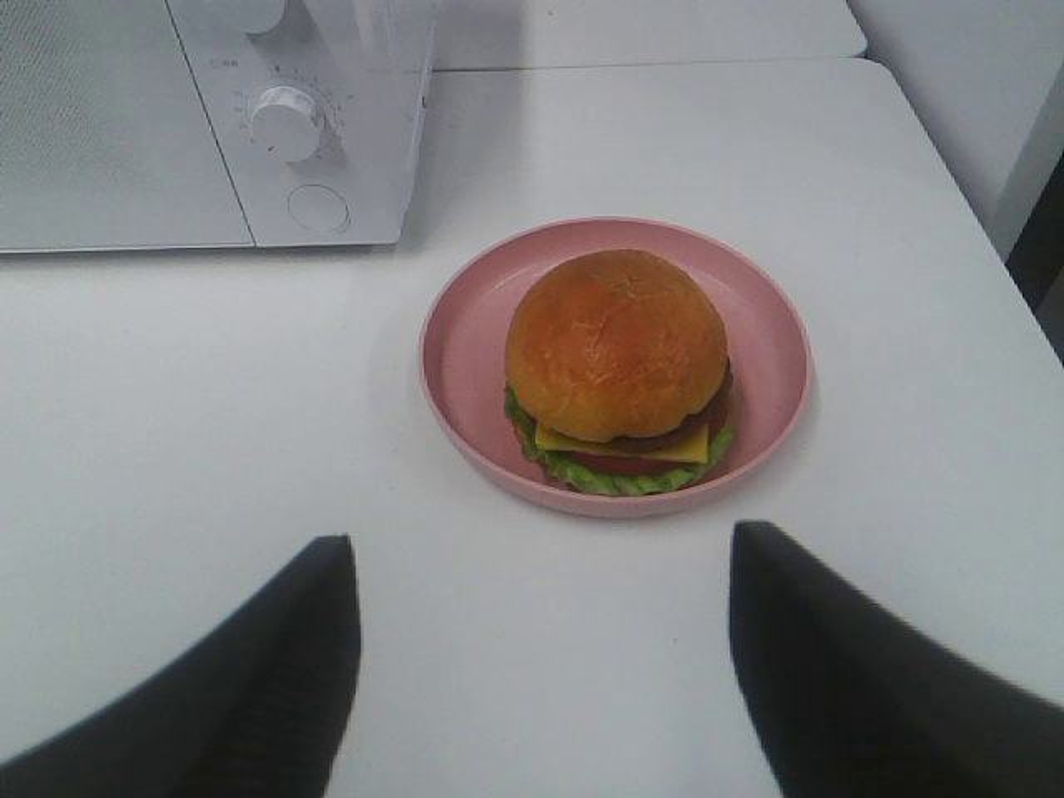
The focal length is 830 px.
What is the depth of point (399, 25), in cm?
52.9
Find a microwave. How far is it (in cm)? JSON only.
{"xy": [168, 123], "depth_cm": 46.1}
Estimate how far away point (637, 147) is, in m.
0.618
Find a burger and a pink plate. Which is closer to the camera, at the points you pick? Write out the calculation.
Burger: at (622, 403), depth ≈ 35.2 cm
Pink plate: at (463, 336), depth ≈ 47.7 cm
Comparison: 35.2 < 47.7
Closer: burger
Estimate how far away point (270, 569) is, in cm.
39.3
